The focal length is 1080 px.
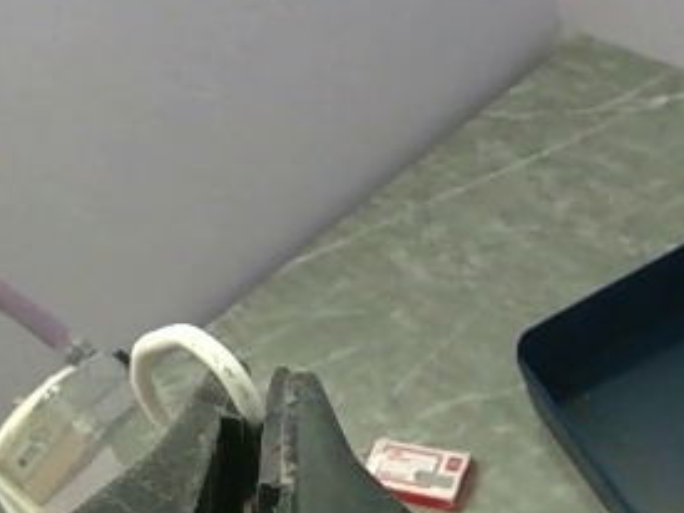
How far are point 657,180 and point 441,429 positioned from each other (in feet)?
0.917

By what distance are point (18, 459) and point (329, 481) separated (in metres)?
0.275

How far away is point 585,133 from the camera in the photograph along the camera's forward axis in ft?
3.100

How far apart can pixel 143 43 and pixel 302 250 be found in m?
0.256

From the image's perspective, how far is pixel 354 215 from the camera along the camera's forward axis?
0.973 m

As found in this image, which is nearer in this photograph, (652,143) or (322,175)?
(652,143)

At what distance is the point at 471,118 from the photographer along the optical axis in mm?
1041

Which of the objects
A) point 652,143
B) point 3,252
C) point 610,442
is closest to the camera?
point 610,442

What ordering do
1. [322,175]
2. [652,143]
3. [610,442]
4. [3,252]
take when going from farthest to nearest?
[322,175]
[652,143]
[3,252]
[610,442]

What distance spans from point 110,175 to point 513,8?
422 mm

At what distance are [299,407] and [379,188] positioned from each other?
885mm

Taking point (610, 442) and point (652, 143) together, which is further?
point (652, 143)

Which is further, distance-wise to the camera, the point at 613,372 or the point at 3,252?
the point at 3,252

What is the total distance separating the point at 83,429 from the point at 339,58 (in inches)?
24.71

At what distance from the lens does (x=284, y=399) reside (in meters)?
0.128

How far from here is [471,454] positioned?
2.453 feet

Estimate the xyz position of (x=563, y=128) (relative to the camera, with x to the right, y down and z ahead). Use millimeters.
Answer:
(195, -113, 959)

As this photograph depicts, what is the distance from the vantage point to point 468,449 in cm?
75.2

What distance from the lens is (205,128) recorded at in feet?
2.874

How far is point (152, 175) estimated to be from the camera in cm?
86.6

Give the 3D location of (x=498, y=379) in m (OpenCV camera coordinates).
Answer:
(0.113, 0.089, 0.786)

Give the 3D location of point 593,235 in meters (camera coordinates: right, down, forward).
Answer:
(0.197, -0.017, 0.857)

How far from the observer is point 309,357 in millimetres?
866
